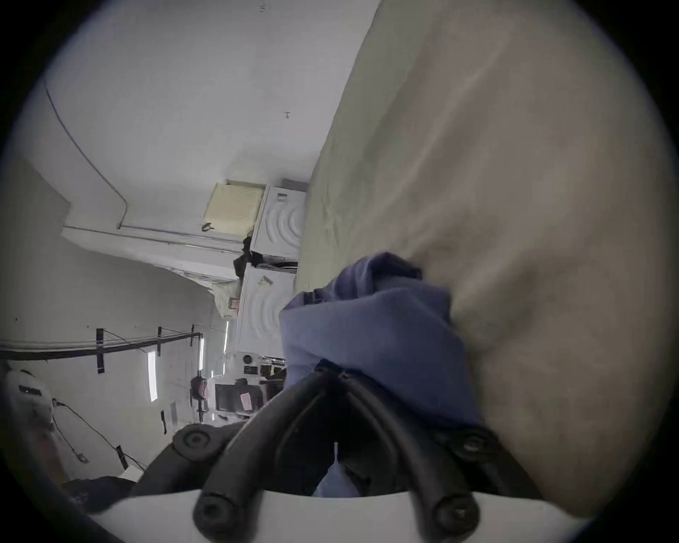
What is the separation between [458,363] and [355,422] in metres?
0.051

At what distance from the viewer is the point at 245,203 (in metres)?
1.471

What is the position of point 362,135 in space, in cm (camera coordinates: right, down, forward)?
(2.7, -16.0, 20.0)

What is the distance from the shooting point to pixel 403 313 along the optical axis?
0.254ft

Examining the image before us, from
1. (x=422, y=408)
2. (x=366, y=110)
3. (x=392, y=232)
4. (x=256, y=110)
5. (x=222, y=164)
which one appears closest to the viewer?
(x=422, y=408)

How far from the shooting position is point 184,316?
463.5cm

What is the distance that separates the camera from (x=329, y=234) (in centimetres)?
29.8

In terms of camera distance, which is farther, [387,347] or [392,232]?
[392,232]

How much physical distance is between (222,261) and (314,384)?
2343 millimetres

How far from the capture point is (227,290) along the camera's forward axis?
1342 millimetres

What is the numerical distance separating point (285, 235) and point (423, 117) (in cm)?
134.1

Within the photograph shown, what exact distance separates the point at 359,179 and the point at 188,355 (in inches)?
269.54

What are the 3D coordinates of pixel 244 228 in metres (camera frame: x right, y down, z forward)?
(-0.784, -0.356, 1.517)

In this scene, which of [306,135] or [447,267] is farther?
[306,135]

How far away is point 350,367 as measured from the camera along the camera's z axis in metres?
0.087

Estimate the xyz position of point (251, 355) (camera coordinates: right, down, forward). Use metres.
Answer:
(-0.138, 0.130, 0.277)

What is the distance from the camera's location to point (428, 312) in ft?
0.244

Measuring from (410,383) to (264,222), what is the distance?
1.436m

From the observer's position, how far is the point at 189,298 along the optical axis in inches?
192.55

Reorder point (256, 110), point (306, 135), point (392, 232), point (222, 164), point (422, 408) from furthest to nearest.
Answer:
1. point (222, 164)
2. point (306, 135)
3. point (256, 110)
4. point (392, 232)
5. point (422, 408)

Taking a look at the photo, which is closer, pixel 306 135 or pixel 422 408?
pixel 422 408

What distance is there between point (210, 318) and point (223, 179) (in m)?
5.576

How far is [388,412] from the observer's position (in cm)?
6.0
